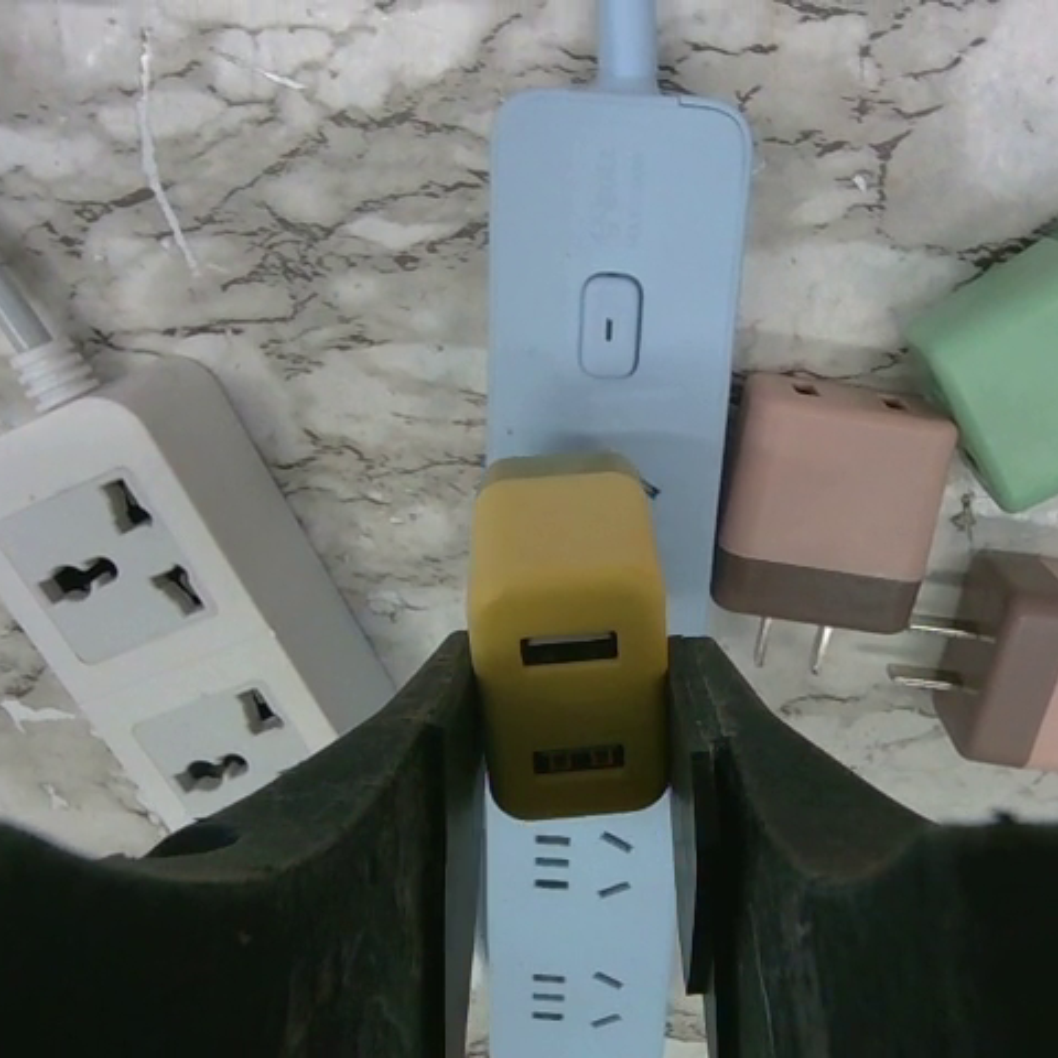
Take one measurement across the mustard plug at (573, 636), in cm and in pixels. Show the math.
Actual size ≈ 2.5 cm
Opposite edges: (470, 639), (666, 634)
Size in pixels = sqrt((666 - 470)^2 + (639 - 634)^2) = 196 px
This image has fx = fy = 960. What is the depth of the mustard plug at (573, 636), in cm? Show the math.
Distance = focal length * actual size / size in pixels = 960 * 2.5 / 196 = 12.2 cm
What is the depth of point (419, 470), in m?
0.209
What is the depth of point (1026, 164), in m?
0.182
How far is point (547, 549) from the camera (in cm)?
12.7
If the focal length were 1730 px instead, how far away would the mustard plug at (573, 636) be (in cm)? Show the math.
Distance = focal length * actual size / size in pixels = 1730 * 2.5 / 196 = 22.1 cm
